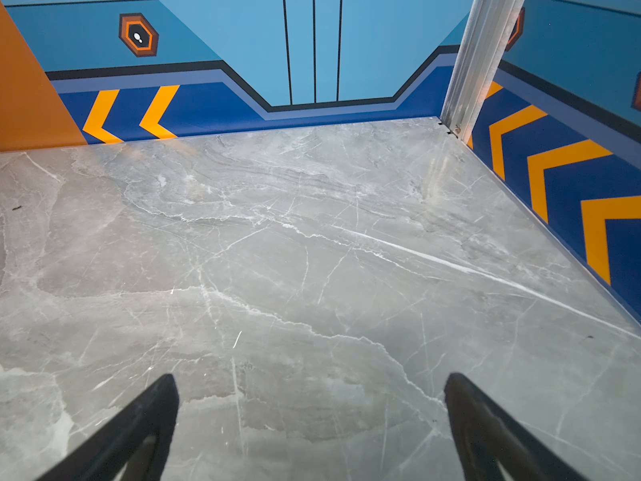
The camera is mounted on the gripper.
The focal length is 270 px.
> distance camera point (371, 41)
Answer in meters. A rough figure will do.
0.38 m
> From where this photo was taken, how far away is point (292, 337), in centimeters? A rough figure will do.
19 cm
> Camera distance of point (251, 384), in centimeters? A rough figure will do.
17 cm
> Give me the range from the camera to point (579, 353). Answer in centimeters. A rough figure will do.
19 cm
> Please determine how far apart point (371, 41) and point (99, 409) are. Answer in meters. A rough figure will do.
0.47 m
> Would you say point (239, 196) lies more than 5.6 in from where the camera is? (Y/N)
Y
